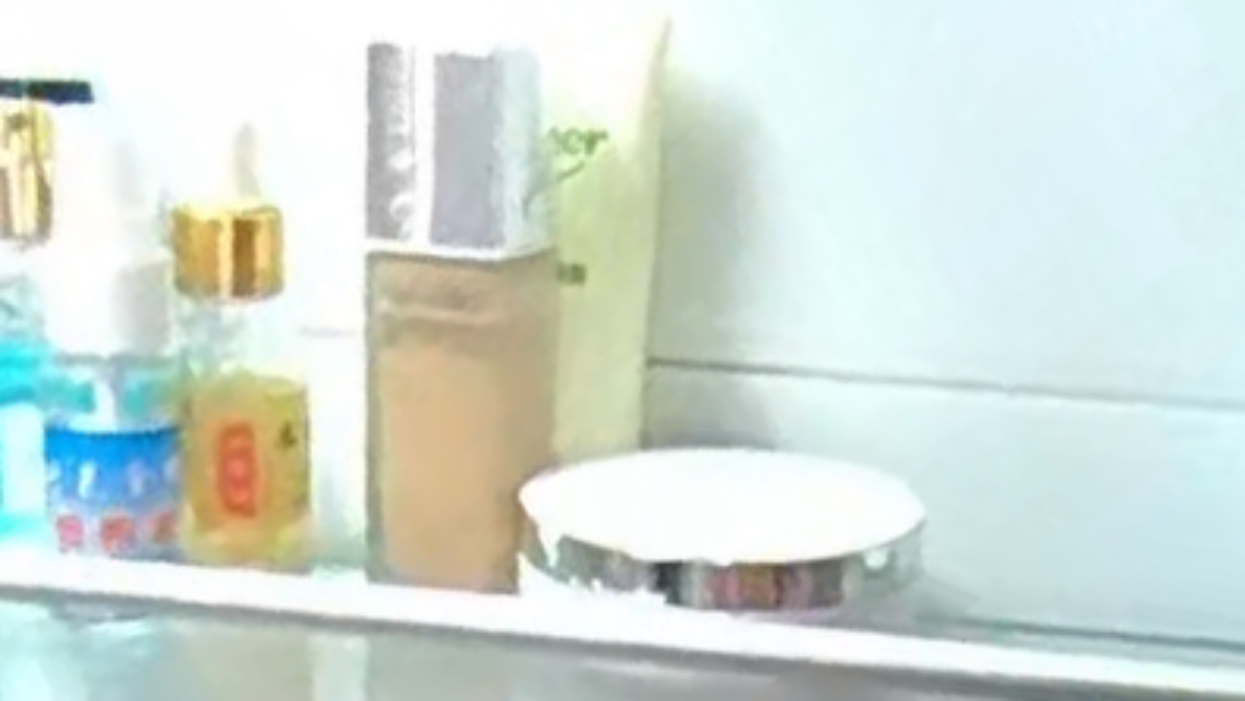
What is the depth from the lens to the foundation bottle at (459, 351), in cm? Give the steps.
Edges: (459, 47), (459, 590)
Physical size parallel to the image plane ≈ 10.3 cm
Size in the image = 590 - 47 = 543 px
Focal length ≈ 2070 px
Distance = focal length · physical size / size in the image = 2070 · 10.3 / 543 = 39.3 cm
